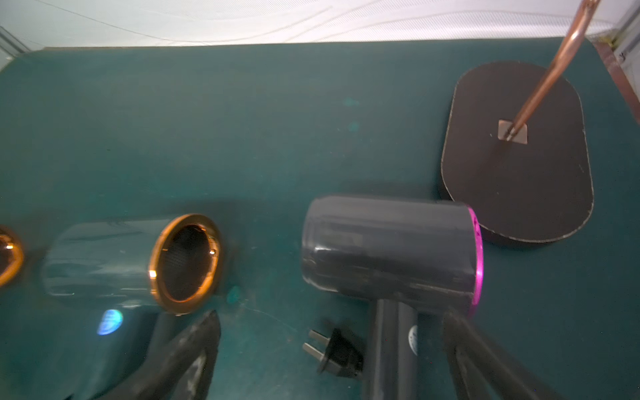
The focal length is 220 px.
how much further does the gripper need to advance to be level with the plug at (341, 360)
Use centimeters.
approximately 3.8 centimeters
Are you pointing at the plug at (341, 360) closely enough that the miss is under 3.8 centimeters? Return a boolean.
false
